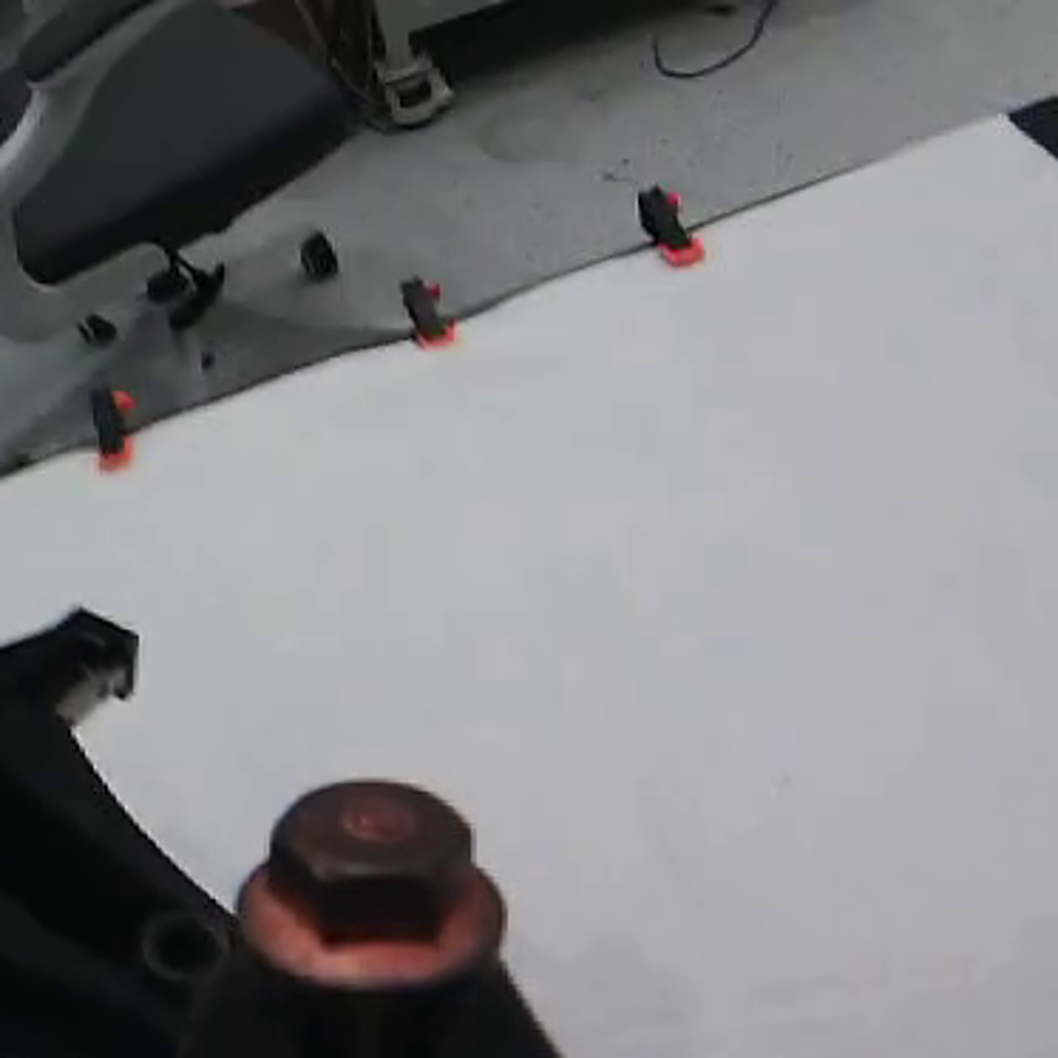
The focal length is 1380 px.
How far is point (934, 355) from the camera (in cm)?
57.9
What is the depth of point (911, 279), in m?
0.61
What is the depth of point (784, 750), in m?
0.47
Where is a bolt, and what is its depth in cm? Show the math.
Position in the image: (370, 852)
Opposite edges: (268, 863), (472, 863)
Size in pixels = 472 - 268 = 204 px
True size ≈ 1.4 cm
Distance from the camera = focal length * true size / size in pixels = 1380 * 1.4 / 204 = 9.5 cm
